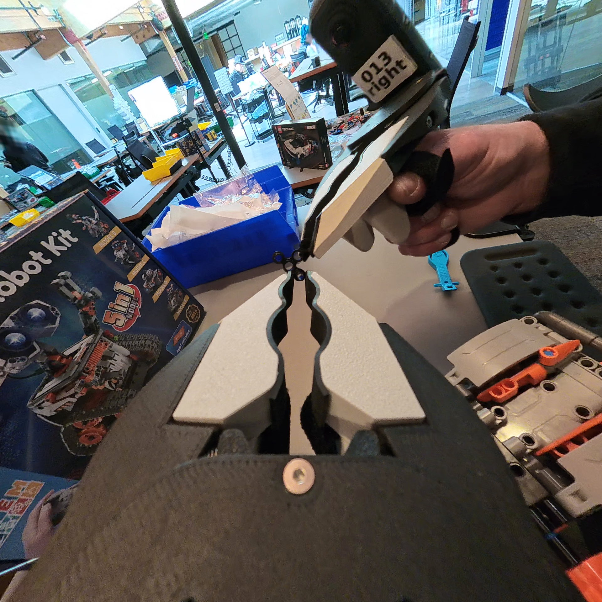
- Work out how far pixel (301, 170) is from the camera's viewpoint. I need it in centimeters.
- I'd estimate 171.2 cm.
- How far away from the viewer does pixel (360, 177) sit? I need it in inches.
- Roughly 5.7 in.
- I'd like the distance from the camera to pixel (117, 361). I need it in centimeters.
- Roughly 30.3 cm.
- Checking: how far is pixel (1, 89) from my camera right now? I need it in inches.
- The camera is 189.4 in from pixel (1, 89).
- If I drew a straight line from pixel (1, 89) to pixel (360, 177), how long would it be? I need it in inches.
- Around 330.6 in.
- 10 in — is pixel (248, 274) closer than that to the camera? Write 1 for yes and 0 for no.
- 0
